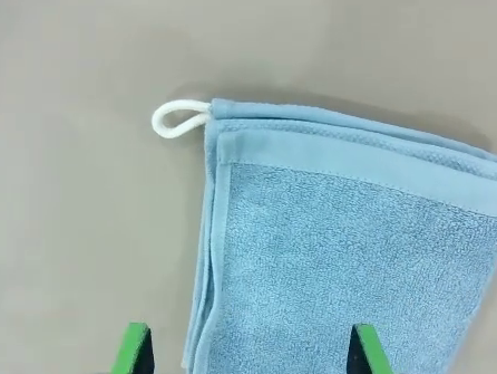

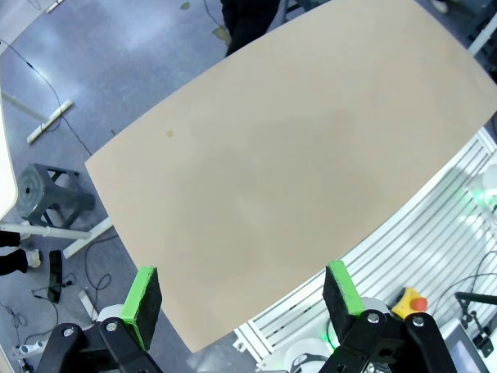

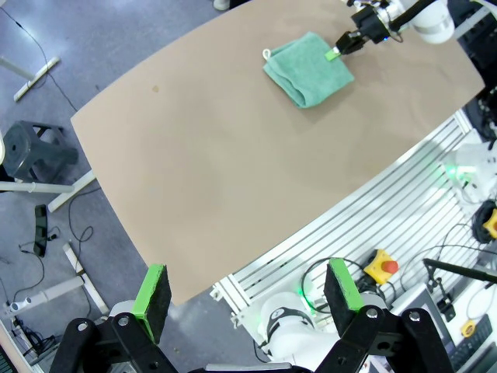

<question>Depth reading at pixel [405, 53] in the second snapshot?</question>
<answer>Measured from the camera, pixel [405, 53] in the second snapshot is 74 cm away.</answer>
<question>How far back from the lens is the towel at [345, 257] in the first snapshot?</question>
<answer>The towel at [345, 257] in the first snapshot lies at roughly 21 cm from the camera.</answer>
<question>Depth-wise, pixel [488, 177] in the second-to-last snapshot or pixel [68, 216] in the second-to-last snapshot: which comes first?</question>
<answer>Between pixel [68, 216] in the second-to-last snapshot and pixel [488, 177] in the second-to-last snapshot, the nearer to the camera turns out to be pixel [488, 177] in the second-to-last snapshot.</answer>
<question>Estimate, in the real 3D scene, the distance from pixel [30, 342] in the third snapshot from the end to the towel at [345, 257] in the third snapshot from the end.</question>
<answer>A straight line from pixel [30, 342] in the third snapshot from the end to the towel at [345, 257] in the third snapshot from the end would be 25 cm long.</answer>
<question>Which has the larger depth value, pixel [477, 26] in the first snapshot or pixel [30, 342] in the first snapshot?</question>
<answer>For pixel [477, 26] in the first snapshot versus pixel [30, 342] in the first snapshot, the deeper object is pixel [30, 342] in the first snapshot.</answer>
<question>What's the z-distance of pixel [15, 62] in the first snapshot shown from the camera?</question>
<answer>The distance between the lens and pixel [15, 62] in the first snapshot shown is 21 cm.</answer>
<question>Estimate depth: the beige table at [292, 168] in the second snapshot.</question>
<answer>The distance from the camera to the beige table at [292, 168] in the second snapshot comes out to 70 cm.</answer>
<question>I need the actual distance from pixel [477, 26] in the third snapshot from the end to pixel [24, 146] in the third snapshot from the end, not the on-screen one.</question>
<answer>From pixel [477, 26] in the third snapshot from the end to pixel [24, 146] in the third snapshot from the end it is 27 cm.</answer>
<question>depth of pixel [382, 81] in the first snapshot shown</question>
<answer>The distance between the lens and pixel [382, 81] in the first snapshot shown is 19 cm.</answer>
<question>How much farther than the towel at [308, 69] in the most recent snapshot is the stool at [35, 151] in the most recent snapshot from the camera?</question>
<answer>The range offset of the stool at [35, 151] in the most recent snapshot beyond the towel at [308, 69] in the most recent snapshot is 55 cm.</answer>
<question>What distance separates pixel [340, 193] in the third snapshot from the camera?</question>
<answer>The distance between the lens and pixel [340, 193] in the third snapshot is 66 cm.</answer>
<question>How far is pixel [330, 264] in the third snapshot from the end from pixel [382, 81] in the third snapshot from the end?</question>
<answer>From pixel [330, 264] in the third snapshot from the end to pixel [382, 81] in the third snapshot from the end it is 10 cm.</answer>
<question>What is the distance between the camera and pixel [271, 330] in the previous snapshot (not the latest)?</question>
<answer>The scene depth at pixel [271, 330] in the previous snapshot (not the latest) is 76 cm.</answer>
